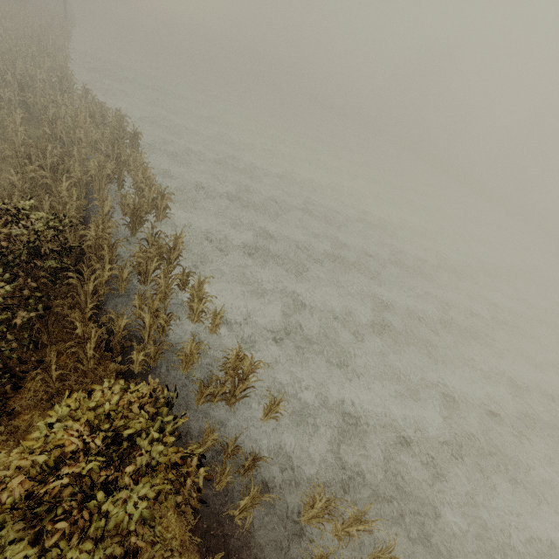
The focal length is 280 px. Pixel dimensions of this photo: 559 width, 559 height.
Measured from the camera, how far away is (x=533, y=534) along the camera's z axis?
8.47 m

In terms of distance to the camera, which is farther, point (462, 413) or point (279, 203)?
point (279, 203)

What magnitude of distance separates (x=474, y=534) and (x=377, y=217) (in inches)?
812

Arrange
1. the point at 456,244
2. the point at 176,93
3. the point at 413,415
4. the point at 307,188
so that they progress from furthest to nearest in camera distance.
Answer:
the point at 176,93, the point at 456,244, the point at 307,188, the point at 413,415

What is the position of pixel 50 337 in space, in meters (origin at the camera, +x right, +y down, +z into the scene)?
(-6.00, 1.52, 7.32)

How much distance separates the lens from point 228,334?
9.91 metres

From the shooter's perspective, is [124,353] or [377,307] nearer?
[124,353]

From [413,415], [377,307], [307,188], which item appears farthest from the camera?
[307,188]

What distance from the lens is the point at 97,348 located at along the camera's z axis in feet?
25.7

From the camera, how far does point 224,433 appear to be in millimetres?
7480

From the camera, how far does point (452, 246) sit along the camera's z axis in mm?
25156

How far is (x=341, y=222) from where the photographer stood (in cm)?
2036

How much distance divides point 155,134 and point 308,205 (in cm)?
1236

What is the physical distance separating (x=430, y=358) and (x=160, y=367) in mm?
11353

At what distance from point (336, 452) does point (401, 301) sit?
9492mm

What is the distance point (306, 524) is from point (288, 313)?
22.1 ft

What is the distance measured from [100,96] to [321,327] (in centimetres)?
2499

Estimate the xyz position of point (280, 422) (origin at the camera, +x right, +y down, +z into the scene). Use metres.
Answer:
(0.04, 4.23, 8.28)

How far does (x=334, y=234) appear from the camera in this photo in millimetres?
18422

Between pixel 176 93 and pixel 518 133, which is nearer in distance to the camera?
pixel 176 93

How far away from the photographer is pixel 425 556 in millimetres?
7082

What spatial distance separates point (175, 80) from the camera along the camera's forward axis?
34719 millimetres
